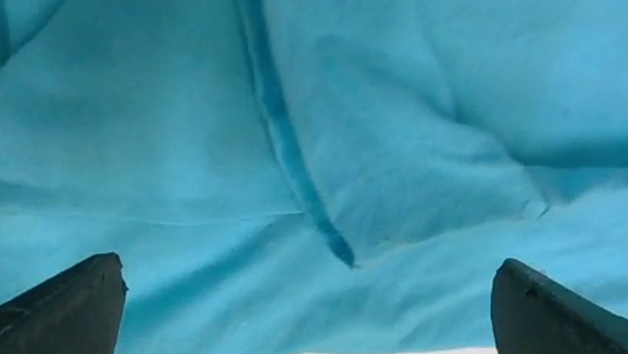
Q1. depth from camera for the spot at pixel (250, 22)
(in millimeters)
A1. From the viewpoint of this photo, the spot at pixel (250, 22) is 178 mm away.

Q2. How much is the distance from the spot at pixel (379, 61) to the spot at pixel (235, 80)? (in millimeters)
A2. The spot at pixel (379, 61) and the spot at pixel (235, 80) sit about 47 mm from each other.

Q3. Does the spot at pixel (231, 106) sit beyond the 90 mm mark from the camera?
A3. Yes

